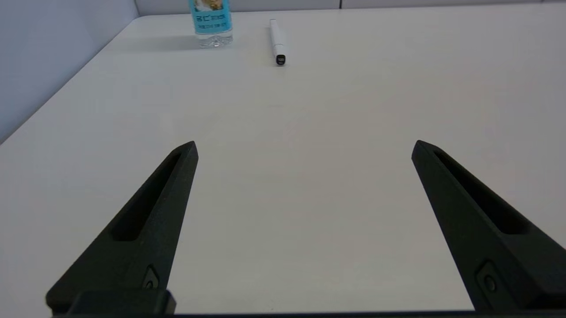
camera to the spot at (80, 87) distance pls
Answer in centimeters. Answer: 36.6 cm
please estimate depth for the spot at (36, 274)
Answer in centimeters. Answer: 18.3 cm
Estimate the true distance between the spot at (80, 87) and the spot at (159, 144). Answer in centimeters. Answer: 18.7 cm
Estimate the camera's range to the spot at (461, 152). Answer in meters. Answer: 0.256 m
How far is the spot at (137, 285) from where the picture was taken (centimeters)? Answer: 6.6 cm
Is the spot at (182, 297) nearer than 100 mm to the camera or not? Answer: No
